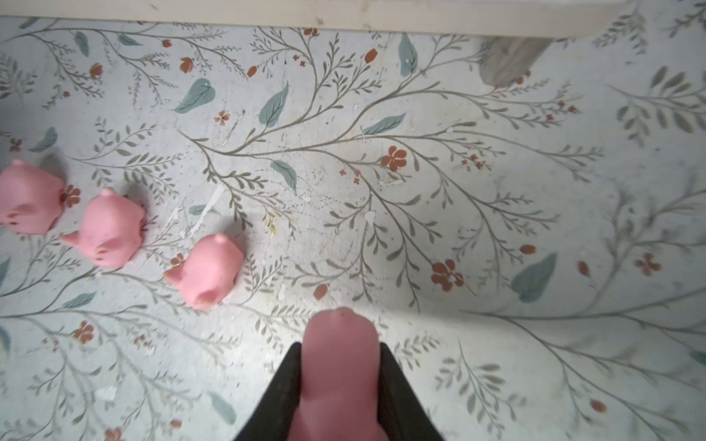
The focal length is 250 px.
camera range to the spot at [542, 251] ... 14.7cm
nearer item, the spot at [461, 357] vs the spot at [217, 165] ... The spot at [461, 357]
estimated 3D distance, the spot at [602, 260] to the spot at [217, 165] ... 24.8cm
